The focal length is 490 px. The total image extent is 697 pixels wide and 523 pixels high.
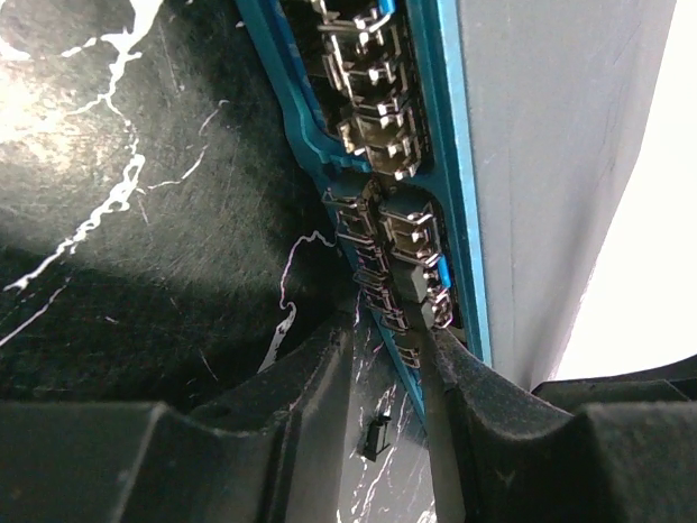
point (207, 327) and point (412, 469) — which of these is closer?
point (207, 327)

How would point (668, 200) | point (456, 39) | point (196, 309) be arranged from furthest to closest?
point (668, 200) → point (196, 309) → point (456, 39)

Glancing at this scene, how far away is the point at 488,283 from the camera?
0.118 m

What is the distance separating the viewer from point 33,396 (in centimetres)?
8.1

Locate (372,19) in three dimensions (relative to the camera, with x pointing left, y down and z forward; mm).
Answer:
(-3, -33, 66)

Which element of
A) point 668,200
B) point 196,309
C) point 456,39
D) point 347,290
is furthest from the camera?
point 668,200

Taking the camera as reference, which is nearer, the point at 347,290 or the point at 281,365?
the point at 281,365

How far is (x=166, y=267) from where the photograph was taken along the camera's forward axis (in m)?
0.094

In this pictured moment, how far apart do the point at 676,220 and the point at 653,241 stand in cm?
5.1

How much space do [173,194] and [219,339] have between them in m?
0.036

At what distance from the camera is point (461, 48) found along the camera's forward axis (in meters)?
0.070

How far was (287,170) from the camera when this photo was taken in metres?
0.113

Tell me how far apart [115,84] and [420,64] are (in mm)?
46

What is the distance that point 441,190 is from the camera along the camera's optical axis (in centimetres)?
9.0

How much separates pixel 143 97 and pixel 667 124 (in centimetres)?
70.2

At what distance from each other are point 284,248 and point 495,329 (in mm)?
65

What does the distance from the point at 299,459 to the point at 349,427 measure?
108mm

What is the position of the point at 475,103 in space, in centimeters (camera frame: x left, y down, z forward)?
(-2.1, -2.6, 7.9)

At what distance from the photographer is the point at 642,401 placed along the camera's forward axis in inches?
8.68

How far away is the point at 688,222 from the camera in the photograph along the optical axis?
75.2 centimetres

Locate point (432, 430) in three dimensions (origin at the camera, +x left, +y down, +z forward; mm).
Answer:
(-22, 44, 123)

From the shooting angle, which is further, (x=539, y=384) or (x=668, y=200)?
(x=668, y=200)

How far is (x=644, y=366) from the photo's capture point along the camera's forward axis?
2.401ft
